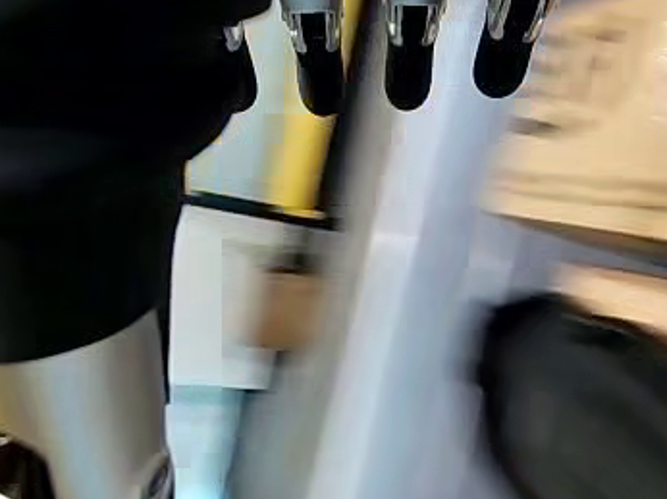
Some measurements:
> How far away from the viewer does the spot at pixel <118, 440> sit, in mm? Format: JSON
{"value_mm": 78}
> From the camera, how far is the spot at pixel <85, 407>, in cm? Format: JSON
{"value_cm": 7.3}
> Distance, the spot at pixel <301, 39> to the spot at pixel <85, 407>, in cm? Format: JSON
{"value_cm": 10.7}
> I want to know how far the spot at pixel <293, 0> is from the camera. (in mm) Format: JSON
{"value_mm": 138}
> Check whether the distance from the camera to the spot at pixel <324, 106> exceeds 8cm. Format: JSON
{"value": true}
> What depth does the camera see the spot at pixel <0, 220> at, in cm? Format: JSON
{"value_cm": 5.6}
